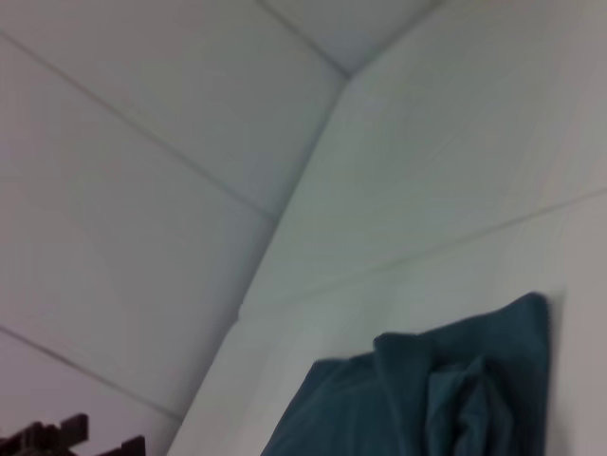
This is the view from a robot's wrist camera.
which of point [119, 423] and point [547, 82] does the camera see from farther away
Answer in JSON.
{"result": "point [119, 423]"}
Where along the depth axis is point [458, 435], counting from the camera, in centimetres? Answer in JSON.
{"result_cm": 33.6}
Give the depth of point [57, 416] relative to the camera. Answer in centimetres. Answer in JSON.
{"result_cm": 86.2}
